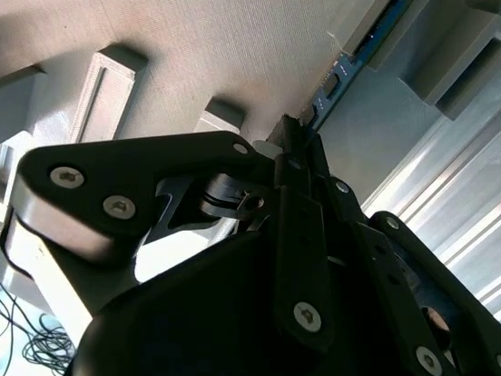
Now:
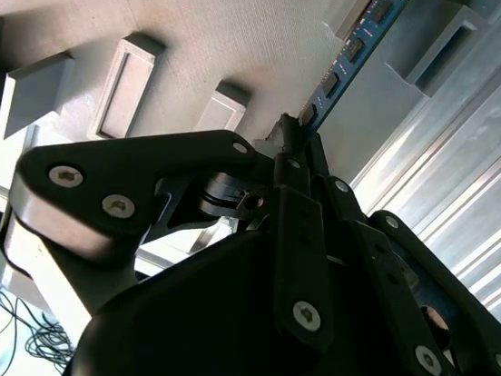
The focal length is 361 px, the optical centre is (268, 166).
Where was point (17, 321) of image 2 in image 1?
[14, 326]
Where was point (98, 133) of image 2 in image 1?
hidden
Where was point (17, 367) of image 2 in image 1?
[14, 373]
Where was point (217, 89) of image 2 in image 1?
[207, 108]
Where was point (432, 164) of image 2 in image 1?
[448, 190]
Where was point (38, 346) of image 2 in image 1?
[35, 352]
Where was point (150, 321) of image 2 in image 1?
on the gripper
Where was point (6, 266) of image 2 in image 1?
on the gripper
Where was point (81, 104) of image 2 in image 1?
[55, 123]
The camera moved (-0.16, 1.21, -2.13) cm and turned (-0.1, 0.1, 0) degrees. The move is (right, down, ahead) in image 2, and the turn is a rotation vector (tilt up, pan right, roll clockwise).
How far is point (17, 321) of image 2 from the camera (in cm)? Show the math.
Same point in image 1: (14, 326)
Lens distortion: small
Corrected for the turn = (14, 326) rotated by (0.1, -0.1, 0) degrees = (13, 325)
Parallax in x = 13 - 17 = -4 px, too small to triangulate
Depth by eye ≈ 146.0 cm
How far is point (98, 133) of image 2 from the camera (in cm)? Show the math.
Same point in image 1: hidden, so can't triangulate
Depth by eye ≈ 18.5 cm
